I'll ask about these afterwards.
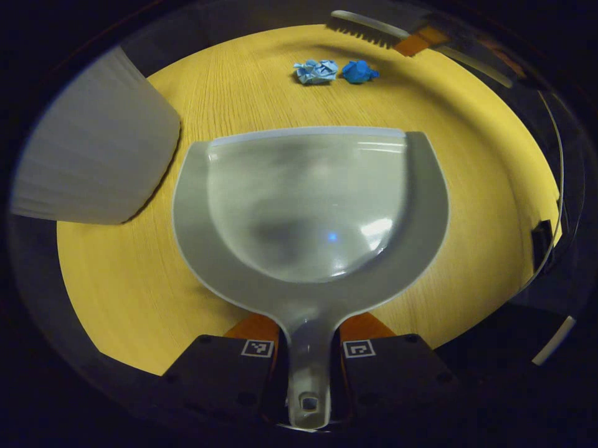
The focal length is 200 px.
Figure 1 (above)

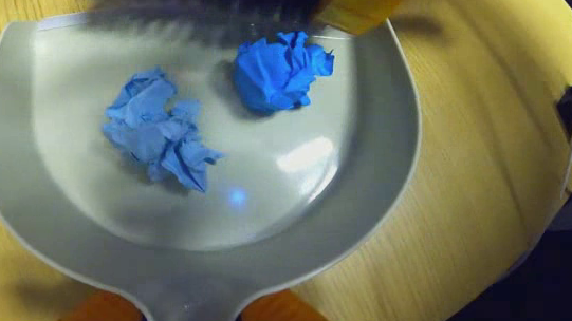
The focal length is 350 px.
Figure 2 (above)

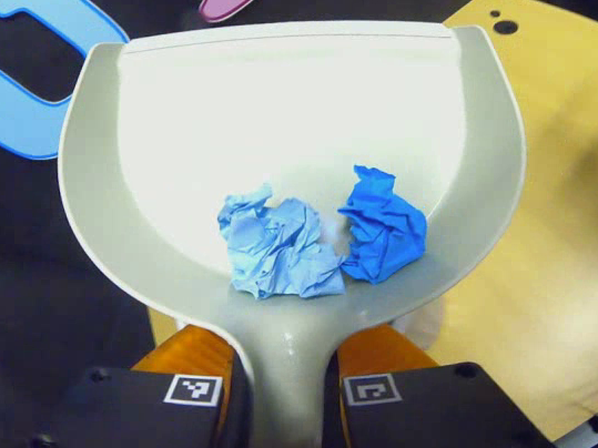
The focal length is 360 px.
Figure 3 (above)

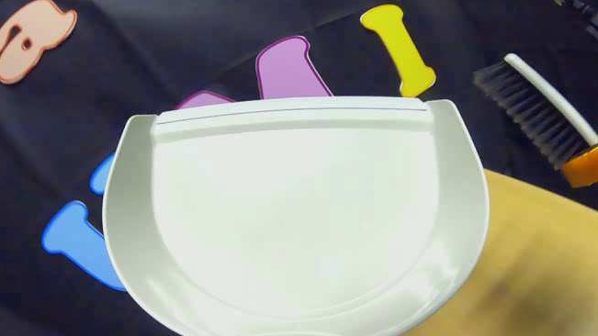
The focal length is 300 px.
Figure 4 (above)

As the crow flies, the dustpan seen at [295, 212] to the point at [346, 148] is 45 millimetres.
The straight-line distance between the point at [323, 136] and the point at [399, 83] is 493 millimetres.
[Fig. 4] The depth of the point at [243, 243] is 132 millimetres.
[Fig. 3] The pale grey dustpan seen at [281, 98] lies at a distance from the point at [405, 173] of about 65 millimetres.
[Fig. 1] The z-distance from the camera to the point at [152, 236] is 161 millimetres.
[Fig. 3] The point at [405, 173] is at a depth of 144 millimetres.
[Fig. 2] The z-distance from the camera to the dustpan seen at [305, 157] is 155 millimetres.
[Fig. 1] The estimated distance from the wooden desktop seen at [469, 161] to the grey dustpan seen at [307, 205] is 199 millimetres.
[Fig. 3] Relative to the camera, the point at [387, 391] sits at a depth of 78 millimetres.
